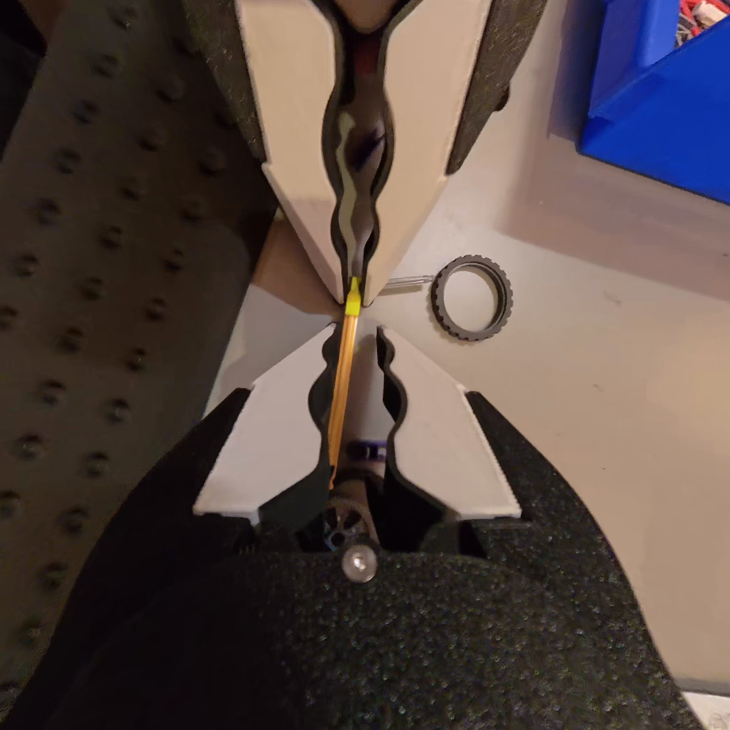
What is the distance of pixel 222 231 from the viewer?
5.23 inches

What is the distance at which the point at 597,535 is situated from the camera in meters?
0.06

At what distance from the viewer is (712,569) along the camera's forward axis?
7.64 inches

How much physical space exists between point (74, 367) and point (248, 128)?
0.11 meters

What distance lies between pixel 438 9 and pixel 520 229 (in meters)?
0.12

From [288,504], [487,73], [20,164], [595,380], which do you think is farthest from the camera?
[595,380]

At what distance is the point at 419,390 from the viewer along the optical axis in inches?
3.77

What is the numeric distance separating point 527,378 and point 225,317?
0.16 meters

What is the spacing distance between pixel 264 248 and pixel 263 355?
0.173ft

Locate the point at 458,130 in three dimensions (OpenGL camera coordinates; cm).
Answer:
(2.9, 7.2, -9.6)

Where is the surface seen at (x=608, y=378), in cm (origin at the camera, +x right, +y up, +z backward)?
(14.2, -0.8, -18.5)

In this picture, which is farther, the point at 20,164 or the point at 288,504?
the point at 20,164

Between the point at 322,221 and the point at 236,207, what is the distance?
0.05 m

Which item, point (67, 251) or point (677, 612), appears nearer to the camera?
point (67, 251)

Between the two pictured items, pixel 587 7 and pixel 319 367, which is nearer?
pixel 319 367

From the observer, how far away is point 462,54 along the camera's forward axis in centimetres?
8.4

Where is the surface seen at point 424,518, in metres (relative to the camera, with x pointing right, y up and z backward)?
(0.013, -0.034, -0.071)

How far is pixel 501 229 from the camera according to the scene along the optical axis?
6.88 inches

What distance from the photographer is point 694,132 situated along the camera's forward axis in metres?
0.15

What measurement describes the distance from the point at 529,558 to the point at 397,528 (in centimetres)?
11.3

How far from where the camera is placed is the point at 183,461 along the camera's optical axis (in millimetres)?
72

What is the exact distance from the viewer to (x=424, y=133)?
9.6cm

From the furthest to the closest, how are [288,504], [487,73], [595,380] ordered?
[595,380], [487,73], [288,504]
